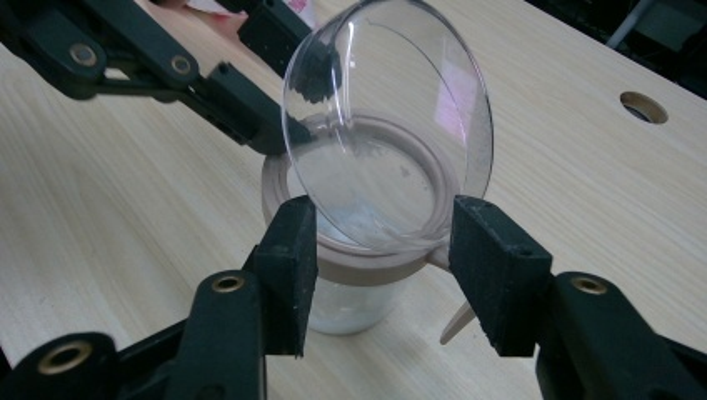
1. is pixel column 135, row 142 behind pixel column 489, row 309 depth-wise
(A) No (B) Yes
B
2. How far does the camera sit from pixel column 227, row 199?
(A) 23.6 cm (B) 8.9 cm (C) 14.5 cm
A
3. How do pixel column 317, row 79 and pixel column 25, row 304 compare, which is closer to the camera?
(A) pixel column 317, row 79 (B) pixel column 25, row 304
A
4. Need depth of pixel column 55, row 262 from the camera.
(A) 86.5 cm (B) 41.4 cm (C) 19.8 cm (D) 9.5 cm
C
